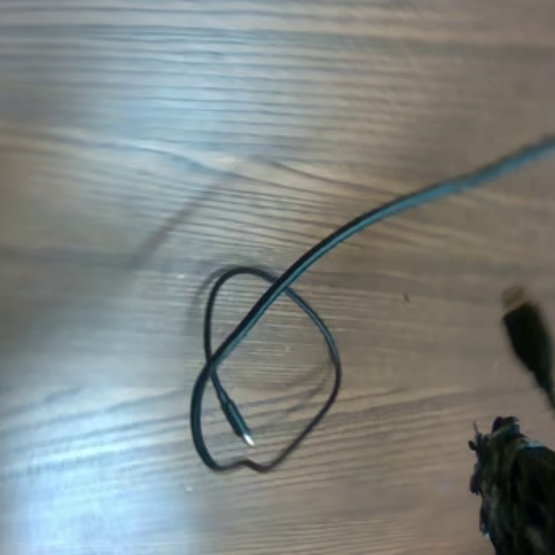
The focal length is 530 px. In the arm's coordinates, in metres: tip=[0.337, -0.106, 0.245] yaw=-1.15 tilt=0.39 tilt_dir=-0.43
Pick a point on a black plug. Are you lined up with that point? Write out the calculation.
Black plug: pixel (522, 316)
Going straight down, the gripper lands at: (116, 242)
Error right in the picture ≈ 0.333 m
Error up in the picture ≈ -0.076 m
Picture right, in the arm's axes = (cos(yaw), sin(yaw)) = (cos(-1.15), sin(-1.15)) = (0.408, -0.913)
Picture up, in the arm's axes = (-sin(yaw), cos(yaw)) = (0.913, 0.408)
Move = error right × picture right + error up × picture up = 0.333 × (0.408, -0.913) + (-0.076) × (0.913, 0.408) = (0.066, -0.335) m
New position = tip + move = (0.337, -0.106) + (0.066, -0.335) = (0.403, -0.441) m
Distance to move = √(0.066² + (-0.335)²) = 0.341 m
Lined up (within 0.02 m)? 0.341 ≥ 0.02, so no
